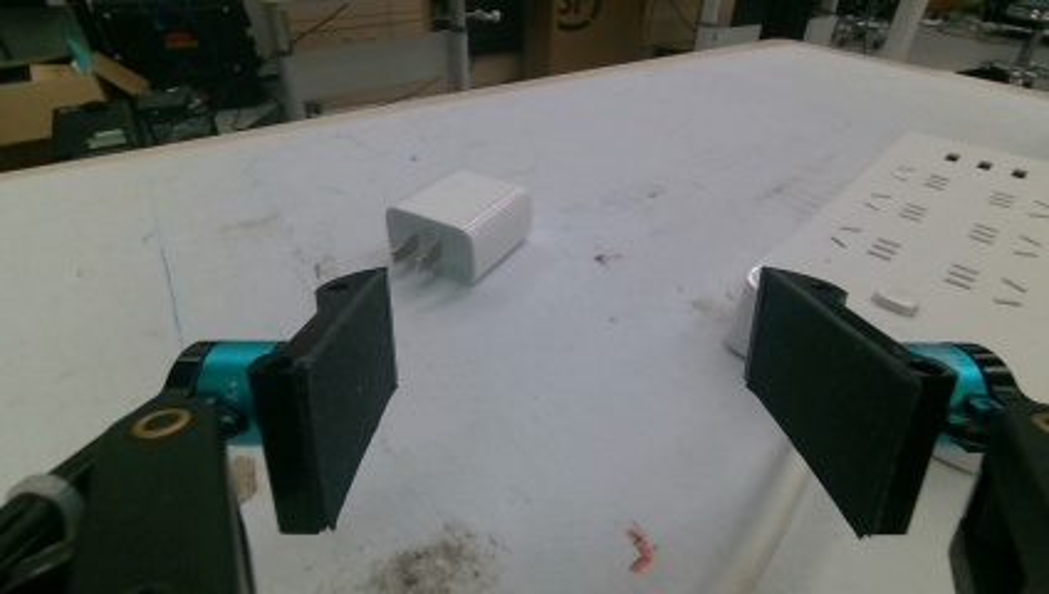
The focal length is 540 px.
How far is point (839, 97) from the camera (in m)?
0.452
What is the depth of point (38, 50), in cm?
219.9
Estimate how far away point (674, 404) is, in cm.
17.9
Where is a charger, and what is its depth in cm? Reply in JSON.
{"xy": [463, 226], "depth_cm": 21.7}
